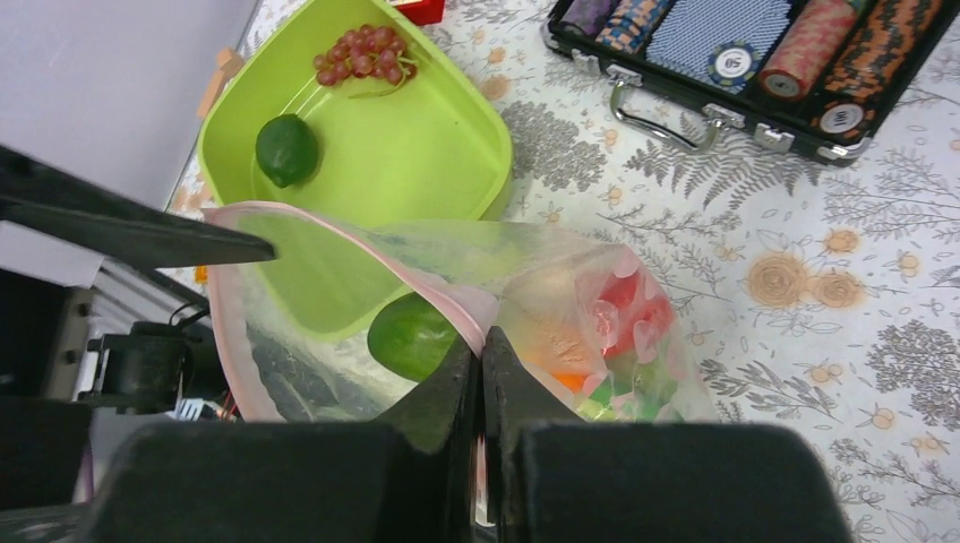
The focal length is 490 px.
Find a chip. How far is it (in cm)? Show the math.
Pixel: (735, 57)
Edge pixels: (716, 83), (749, 44)
Size in the image = sqrt((749 - 716)**2 + (83 - 44)**2) = 51 px
Real size ~ 4.2 cm
Depth = focal length * real size / size in the image = 490 * 4.2 / 51 = 40.4 cm
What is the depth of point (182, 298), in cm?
63.5
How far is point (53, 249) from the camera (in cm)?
65.4
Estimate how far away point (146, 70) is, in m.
0.68
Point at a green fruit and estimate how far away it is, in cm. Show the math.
Pixel: (288, 147)
Edge pixels: (267, 122), (305, 179)
Size in the image = sqrt((305 - 267)**2 + (179 - 122)**2) = 69 px
Real size ~ 7.5 cm
Depth = focal length * real size / size in the image = 490 * 7.5 / 69 = 53.3 cm
